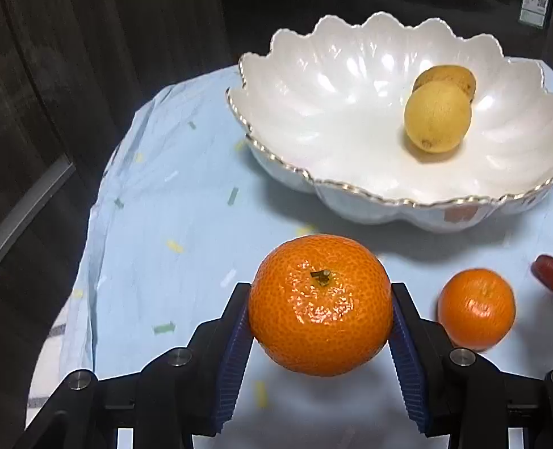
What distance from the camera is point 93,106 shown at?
0.46m

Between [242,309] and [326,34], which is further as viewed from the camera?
[326,34]

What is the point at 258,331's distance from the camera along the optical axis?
0.10 meters

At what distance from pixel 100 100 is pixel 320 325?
1.725ft

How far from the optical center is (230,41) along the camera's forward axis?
64.8 centimetres

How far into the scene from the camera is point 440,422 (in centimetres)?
5.9

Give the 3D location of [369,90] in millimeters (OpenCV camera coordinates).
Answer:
(93, -137, 327)

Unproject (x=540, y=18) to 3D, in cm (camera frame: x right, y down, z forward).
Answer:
(39.6, -31.5, 34.9)

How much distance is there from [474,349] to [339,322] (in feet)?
0.39

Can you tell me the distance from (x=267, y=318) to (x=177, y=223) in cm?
17.3

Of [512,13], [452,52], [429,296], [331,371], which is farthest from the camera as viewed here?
[512,13]

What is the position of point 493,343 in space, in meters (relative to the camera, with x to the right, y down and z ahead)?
(0.112, 0.066, 0.150)

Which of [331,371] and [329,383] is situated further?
[329,383]

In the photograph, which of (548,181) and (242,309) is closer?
(242,309)

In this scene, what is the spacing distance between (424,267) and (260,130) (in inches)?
5.87

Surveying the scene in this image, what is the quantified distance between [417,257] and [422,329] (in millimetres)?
139

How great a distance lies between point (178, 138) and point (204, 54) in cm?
44.0

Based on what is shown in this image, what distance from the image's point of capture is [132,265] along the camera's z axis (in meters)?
0.23

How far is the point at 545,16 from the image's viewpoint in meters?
0.34

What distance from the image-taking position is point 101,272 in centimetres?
22.7

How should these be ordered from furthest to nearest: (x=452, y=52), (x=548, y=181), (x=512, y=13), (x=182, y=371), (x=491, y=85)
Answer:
(x=512, y=13) → (x=452, y=52) → (x=491, y=85) → (x=548, y=181) → (x=182, y=371)

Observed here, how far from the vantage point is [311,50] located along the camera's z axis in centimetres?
31.8

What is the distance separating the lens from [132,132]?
33.3cm
